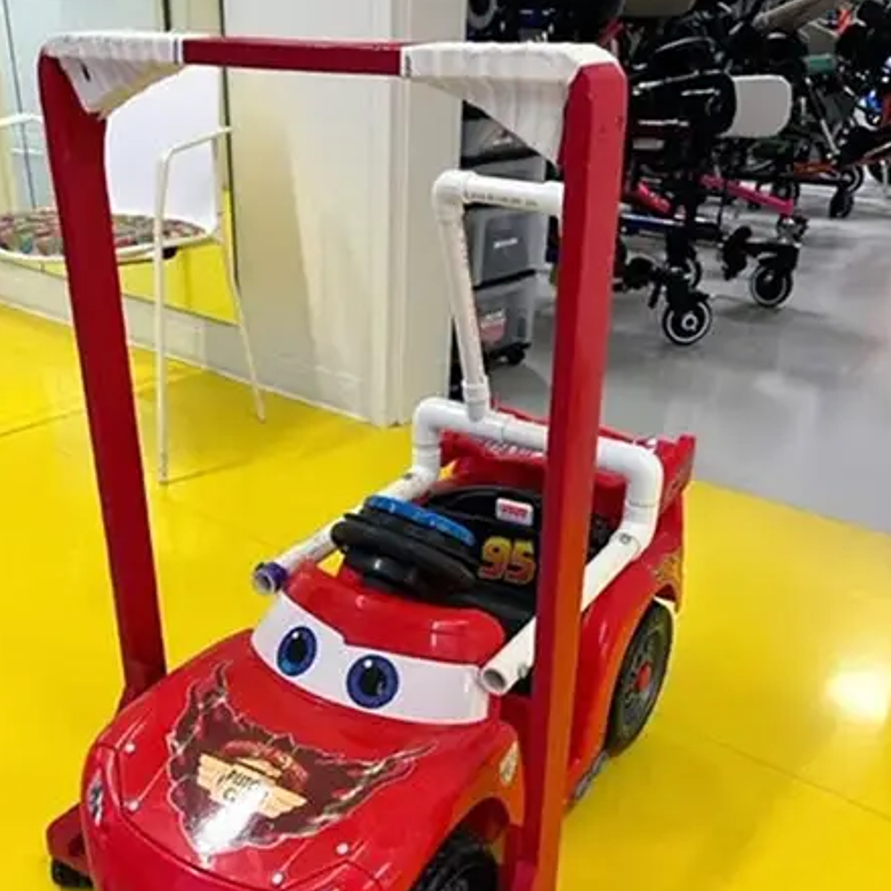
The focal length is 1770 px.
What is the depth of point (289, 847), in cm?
195.8
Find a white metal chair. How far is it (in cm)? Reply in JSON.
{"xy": [139, 201], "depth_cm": 382.4}
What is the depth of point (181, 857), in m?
1.964
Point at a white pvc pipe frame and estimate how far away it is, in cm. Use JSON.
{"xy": [498, 425], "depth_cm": 247.5}
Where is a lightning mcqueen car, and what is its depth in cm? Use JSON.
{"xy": [366, 743], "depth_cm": 208.1}
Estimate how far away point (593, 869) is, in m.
2.343
